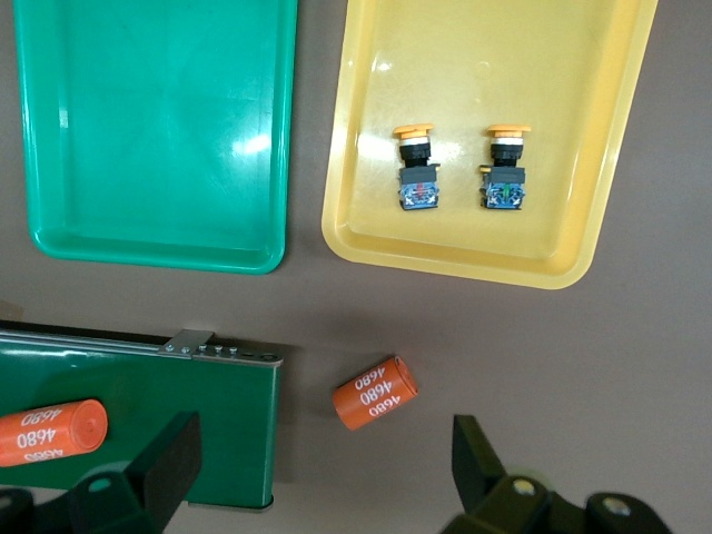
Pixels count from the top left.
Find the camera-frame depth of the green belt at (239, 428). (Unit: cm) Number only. 41
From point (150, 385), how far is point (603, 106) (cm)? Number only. 50
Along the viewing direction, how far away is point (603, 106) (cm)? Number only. 40
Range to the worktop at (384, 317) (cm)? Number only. 46
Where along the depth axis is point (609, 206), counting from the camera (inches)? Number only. 17
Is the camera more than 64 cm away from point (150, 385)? No
